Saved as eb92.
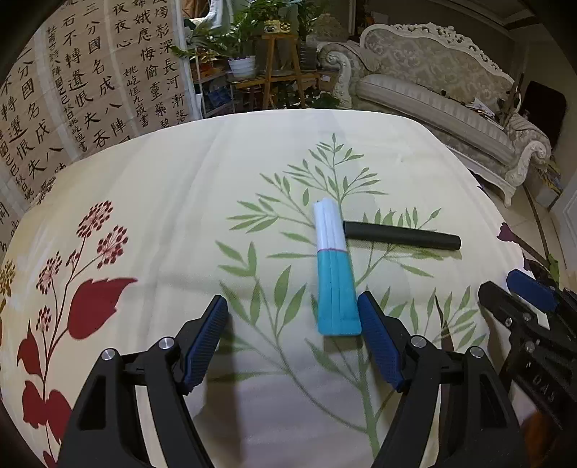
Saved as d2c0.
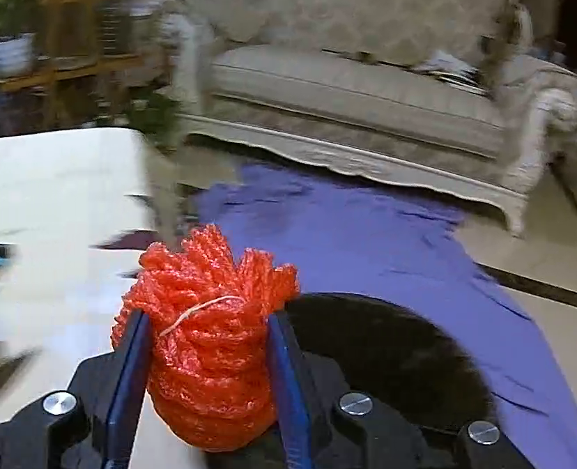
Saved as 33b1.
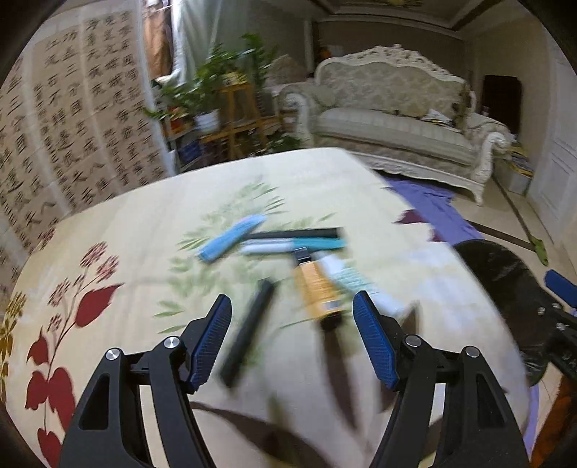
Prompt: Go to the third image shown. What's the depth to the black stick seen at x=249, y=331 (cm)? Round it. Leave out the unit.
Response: 15

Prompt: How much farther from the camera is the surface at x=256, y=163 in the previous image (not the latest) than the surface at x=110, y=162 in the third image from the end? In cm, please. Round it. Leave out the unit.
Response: 165

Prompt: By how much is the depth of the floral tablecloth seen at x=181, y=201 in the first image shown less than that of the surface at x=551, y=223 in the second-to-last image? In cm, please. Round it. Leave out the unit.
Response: 167

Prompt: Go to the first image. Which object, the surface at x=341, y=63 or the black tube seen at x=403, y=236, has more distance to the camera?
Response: surface at x=341, y=63

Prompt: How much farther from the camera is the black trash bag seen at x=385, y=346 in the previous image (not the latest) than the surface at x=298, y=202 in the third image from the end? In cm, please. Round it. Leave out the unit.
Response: 23

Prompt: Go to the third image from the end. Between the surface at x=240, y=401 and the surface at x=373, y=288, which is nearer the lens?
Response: surface at x=240, y=401

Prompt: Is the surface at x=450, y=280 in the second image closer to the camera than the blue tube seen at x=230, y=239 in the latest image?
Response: No

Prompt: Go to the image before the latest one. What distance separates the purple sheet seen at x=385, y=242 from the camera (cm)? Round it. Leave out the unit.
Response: 149

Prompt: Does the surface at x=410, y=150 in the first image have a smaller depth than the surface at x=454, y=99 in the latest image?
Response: Yes

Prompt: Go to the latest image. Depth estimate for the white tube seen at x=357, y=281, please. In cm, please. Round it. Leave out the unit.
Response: 17

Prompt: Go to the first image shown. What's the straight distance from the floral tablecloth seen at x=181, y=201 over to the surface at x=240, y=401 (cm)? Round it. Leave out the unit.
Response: 16

